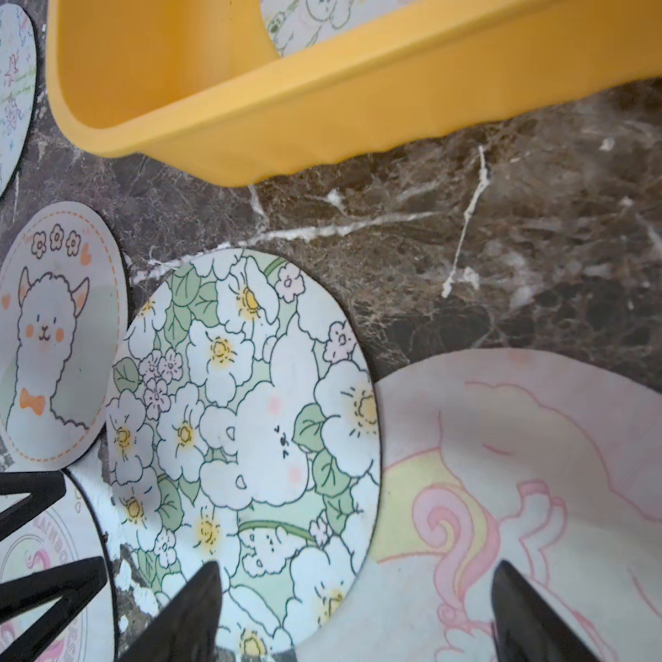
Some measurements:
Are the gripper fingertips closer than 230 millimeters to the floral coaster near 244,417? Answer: yes
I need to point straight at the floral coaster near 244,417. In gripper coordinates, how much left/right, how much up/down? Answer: left: 59 millimeters; down: 29 millimeters
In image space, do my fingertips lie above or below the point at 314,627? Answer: above
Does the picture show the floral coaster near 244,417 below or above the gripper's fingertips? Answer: above
